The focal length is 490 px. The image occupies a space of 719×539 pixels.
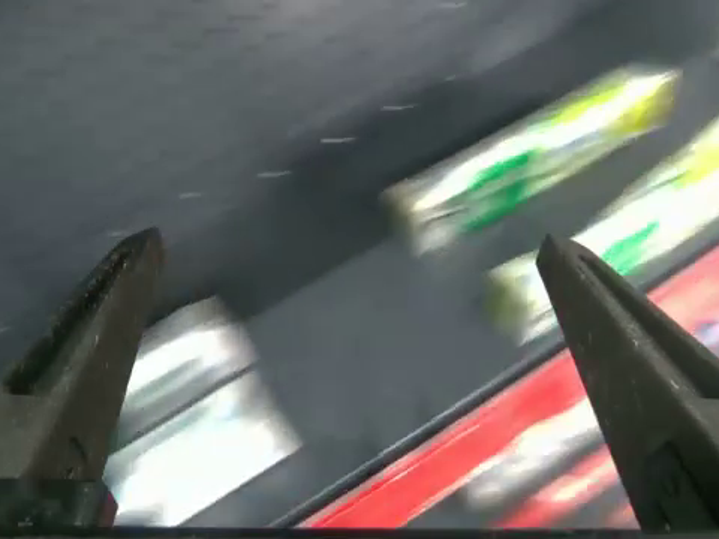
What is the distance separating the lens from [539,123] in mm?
395

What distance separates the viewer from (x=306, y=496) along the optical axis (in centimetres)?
29.0

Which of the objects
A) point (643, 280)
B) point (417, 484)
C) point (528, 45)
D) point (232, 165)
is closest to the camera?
point (417, 484)

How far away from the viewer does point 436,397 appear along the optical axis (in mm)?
318

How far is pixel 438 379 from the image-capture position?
325 mm

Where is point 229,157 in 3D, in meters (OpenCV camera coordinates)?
(-0.116, -0.100, 0.430)

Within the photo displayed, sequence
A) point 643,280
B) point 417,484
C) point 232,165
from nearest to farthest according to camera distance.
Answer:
point 417,484 → point 643,280 → point 232,165

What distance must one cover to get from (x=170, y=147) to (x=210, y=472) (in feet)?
0.850

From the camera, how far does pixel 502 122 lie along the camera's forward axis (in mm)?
487

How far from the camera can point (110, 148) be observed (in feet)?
1.188

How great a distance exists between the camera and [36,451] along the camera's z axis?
65 millimetres

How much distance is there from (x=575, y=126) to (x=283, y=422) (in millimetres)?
317

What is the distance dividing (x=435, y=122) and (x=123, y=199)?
0.306m

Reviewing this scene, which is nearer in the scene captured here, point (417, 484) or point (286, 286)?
point (417, 484)

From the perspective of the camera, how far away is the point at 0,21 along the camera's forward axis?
0.909 feet

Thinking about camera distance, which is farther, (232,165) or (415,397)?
(232,165)

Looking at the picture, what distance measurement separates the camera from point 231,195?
1.491ft

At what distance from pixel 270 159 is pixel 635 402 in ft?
1.338

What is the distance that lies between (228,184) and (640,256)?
0.336m

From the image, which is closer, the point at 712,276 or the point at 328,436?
the point at 328,436

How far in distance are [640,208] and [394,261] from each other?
0.168 metres

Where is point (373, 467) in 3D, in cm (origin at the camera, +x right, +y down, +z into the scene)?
(0.9, 12.1, 29.6)

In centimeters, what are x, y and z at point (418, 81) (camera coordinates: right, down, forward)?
(5.9, -19.0, 50.2)
